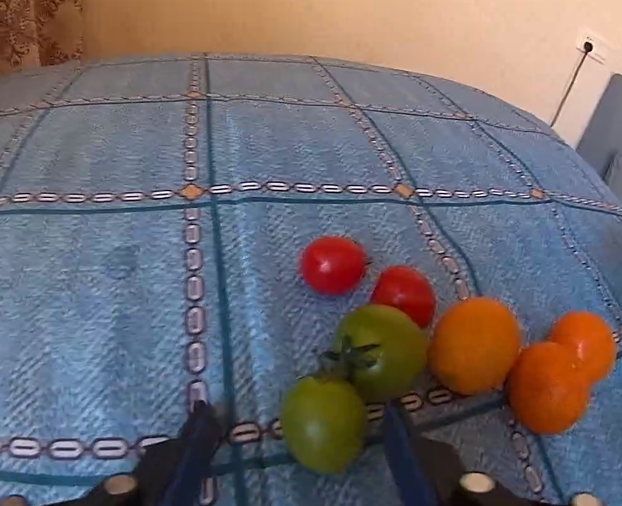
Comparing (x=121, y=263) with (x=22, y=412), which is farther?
(x=121, y=263)

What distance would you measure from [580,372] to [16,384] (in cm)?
22.4

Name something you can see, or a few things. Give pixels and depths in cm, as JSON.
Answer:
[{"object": "tabletop", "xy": [50, 269], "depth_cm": 14.6}]

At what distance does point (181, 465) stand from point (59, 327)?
0.088m

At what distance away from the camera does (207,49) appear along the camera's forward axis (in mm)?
904

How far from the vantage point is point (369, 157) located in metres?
0.259

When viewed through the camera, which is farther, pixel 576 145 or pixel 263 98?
pixel 576 145

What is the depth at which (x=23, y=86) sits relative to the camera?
27.8 cm

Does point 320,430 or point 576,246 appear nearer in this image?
point 320,430

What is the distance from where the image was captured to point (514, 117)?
41.5 cm

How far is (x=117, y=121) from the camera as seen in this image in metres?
0.239

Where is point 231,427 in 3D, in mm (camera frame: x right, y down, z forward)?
(-26, 57, 117)

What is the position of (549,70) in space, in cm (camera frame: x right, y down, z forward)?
(80.9, -65.7, 104.6)

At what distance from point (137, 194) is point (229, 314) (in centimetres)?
9.1

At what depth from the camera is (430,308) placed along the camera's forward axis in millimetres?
152

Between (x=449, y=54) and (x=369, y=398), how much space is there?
1.167 metres

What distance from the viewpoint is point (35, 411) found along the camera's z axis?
0.103m

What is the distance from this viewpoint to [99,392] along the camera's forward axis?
115 mm
